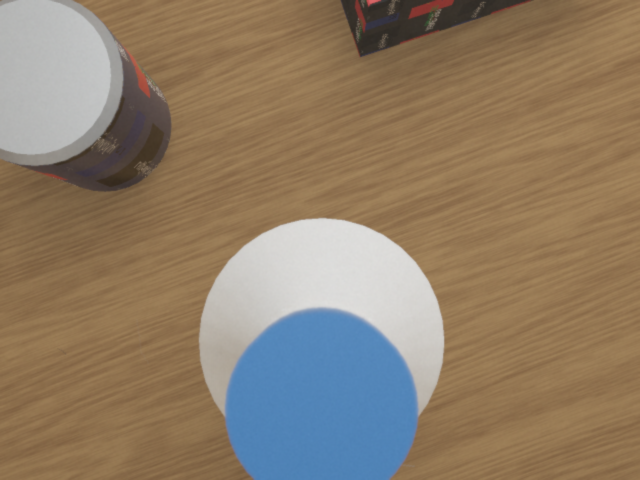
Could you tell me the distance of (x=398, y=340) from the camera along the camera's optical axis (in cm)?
18.8

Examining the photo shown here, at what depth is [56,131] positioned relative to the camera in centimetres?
31.0

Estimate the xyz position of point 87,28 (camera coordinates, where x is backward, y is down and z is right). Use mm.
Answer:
(-311, -89, -98)

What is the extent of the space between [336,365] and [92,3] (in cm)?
37.0

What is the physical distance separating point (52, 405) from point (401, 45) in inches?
11.11

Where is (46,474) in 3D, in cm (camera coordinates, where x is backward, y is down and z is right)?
(-41.2, 13.0, -15.2)

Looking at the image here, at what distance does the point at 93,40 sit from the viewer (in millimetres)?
311

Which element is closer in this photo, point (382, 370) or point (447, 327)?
point (382, 370)

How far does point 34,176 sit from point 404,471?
26.6 cm

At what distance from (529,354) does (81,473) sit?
258 mm

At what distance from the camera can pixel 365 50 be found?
41.1 cm

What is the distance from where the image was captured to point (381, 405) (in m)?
0.115

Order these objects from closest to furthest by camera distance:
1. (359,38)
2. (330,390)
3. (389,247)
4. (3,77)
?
(330,390) → (389,247) → (3,77) → (359,38)

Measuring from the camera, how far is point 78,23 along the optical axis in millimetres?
311

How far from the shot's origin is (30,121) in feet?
1.016

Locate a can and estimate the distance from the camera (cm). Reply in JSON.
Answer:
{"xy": [76, 98], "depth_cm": 31.0}

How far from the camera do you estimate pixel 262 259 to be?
213mm

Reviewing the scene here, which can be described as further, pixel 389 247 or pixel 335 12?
pixel 335 12
